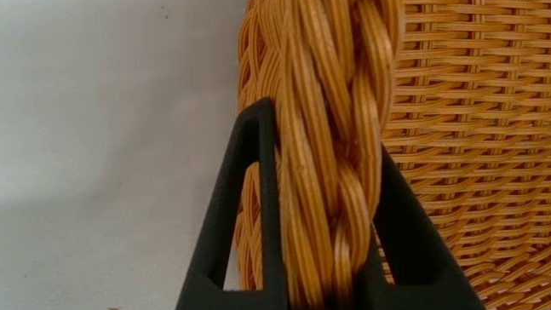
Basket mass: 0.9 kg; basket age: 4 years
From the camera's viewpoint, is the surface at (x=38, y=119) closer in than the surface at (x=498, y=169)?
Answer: Yep.
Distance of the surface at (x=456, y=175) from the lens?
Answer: 18.5 cm.
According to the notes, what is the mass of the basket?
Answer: 0.9 kg
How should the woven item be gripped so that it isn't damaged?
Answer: Firmly but gently, by its thick braided edge
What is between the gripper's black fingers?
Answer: The braided rim of a wicker basket
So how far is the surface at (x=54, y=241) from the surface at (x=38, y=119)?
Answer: 3.5 cm.
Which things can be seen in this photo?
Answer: A woven orange-brown basket, a pale surface and the black fingers of a gripper are in view.
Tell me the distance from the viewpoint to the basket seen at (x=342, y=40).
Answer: 7.5 cm.
